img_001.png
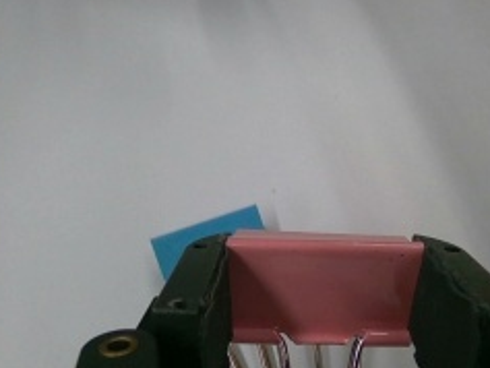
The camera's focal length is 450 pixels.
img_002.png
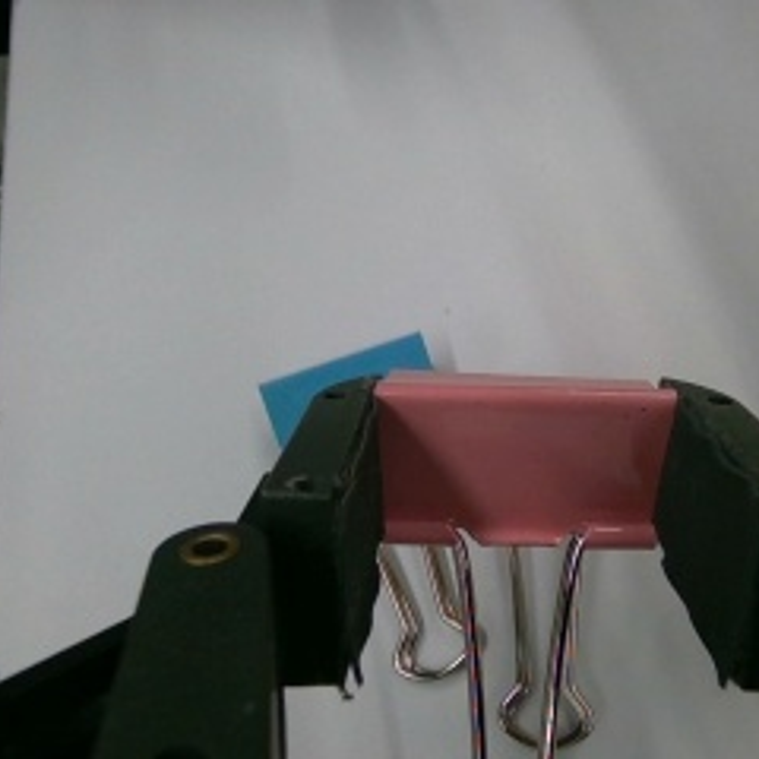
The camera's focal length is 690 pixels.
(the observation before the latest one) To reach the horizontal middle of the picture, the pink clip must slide left.
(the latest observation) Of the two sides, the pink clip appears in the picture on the right.
